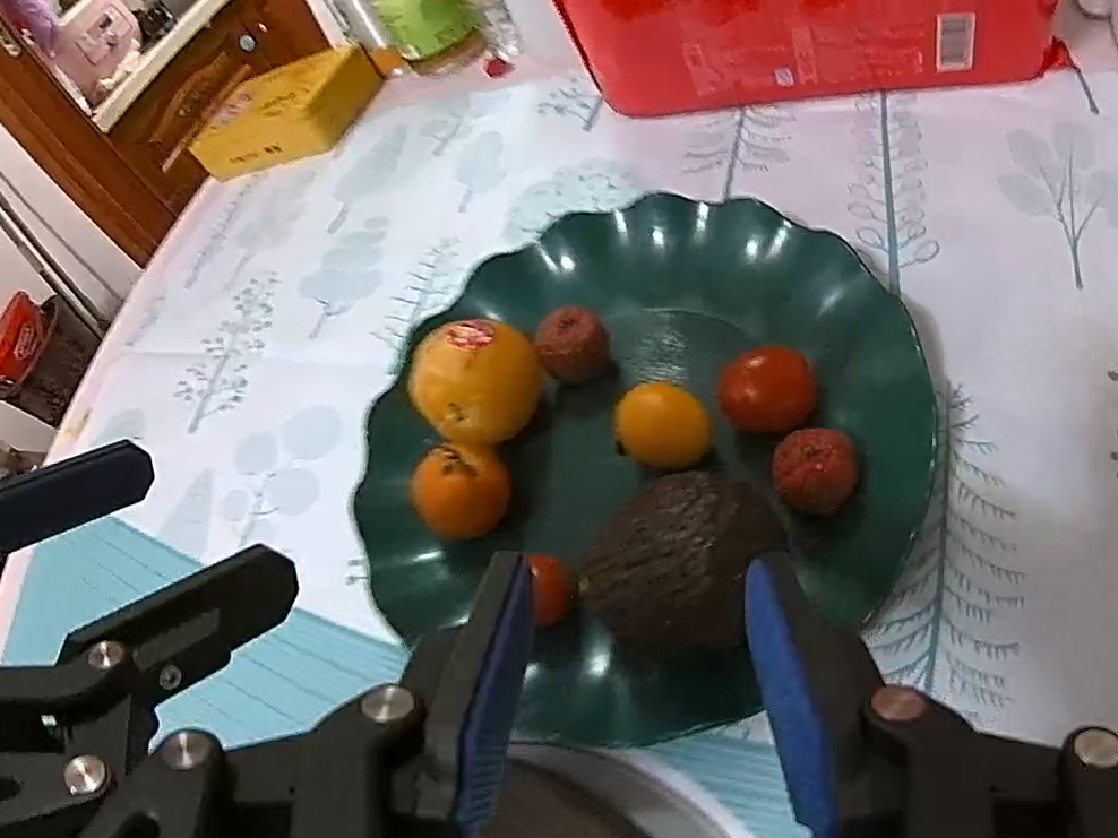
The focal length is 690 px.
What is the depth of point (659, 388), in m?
0.26
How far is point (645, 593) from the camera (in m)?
0.20
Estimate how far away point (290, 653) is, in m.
0.28
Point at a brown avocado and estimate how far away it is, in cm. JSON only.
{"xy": [664, 570], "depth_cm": 19.8}
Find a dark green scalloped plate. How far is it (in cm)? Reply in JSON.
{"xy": [689, 284], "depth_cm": 31.3}
